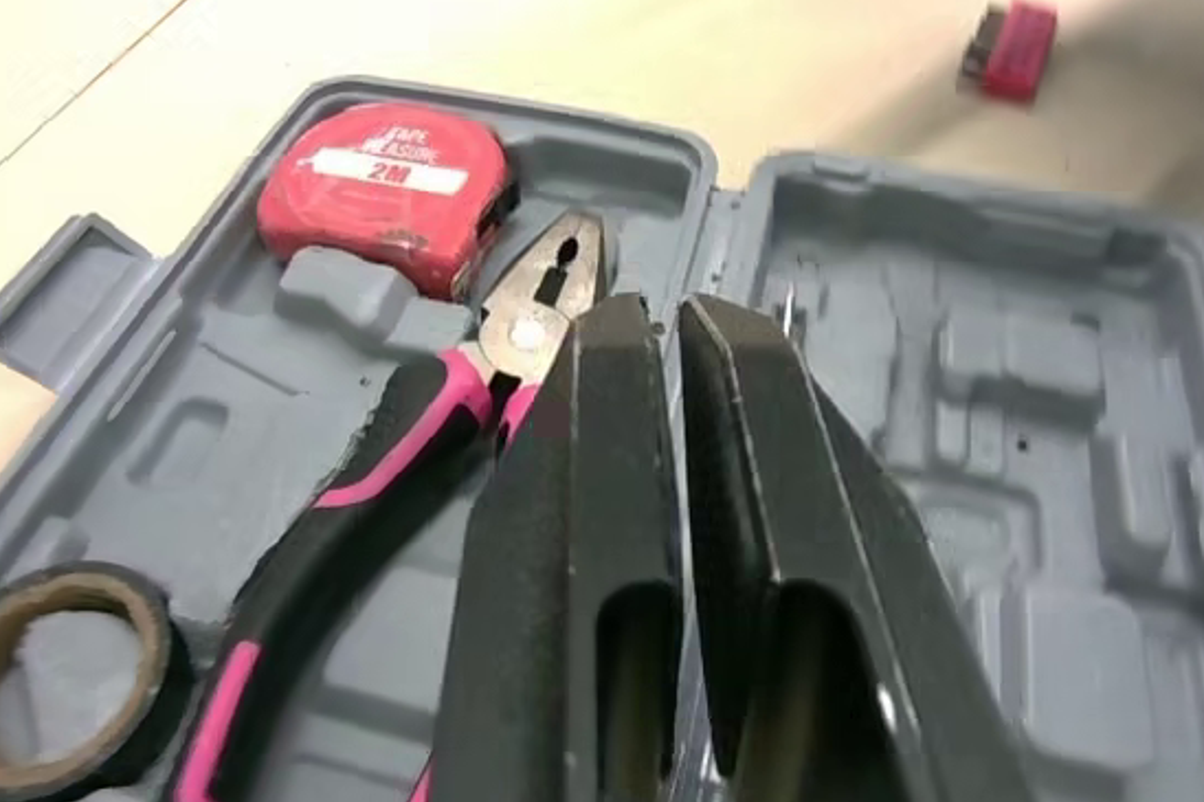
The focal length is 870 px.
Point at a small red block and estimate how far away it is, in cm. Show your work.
Position in the image: (1011, 49)
Edge pixels: (972, 39), (1046, 59)
Span in pixels = √((1046 − 972)² + (59 − 39)²) = 77 px
Physical span ≈ 2.6 cm
Distance from the camera = focal length × physical span ÷ span in pixels = 870 × 2.6 ÷ 77 = 29.4 cm
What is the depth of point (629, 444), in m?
0.067
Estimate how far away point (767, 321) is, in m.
0.086
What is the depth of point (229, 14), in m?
0.352
